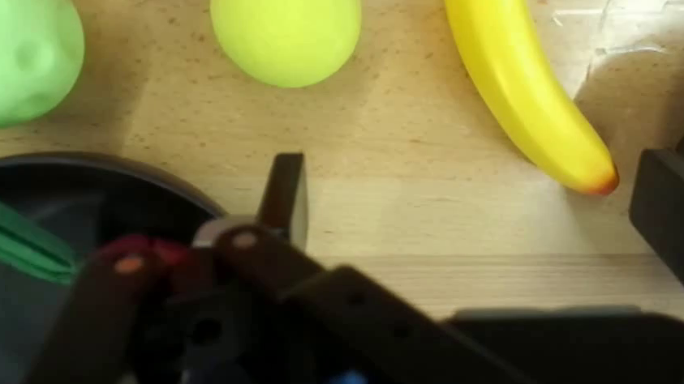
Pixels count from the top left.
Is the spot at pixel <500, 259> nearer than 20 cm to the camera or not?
No.
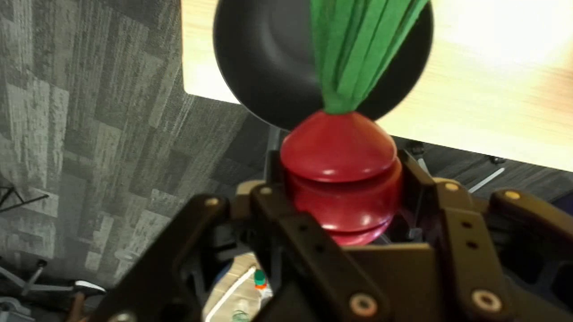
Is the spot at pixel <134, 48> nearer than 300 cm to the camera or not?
Yes.
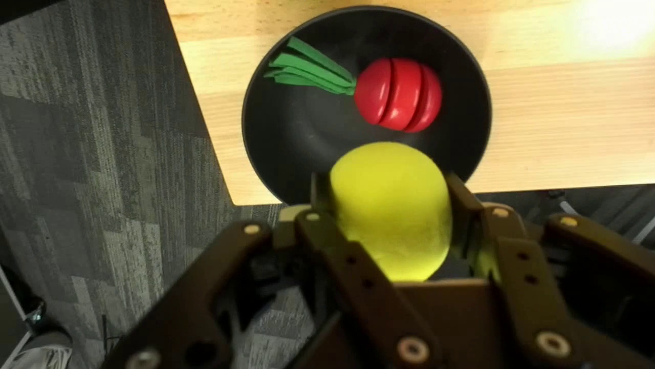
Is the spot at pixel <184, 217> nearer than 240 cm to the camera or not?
Yes.
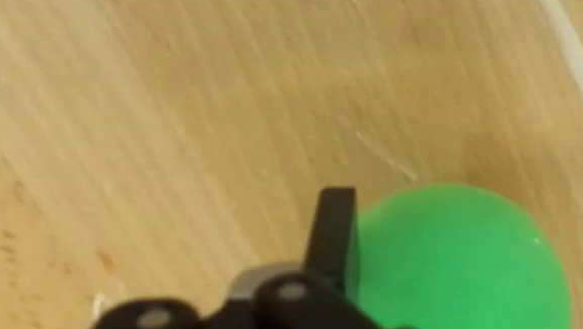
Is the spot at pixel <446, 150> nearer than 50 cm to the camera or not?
Yes.
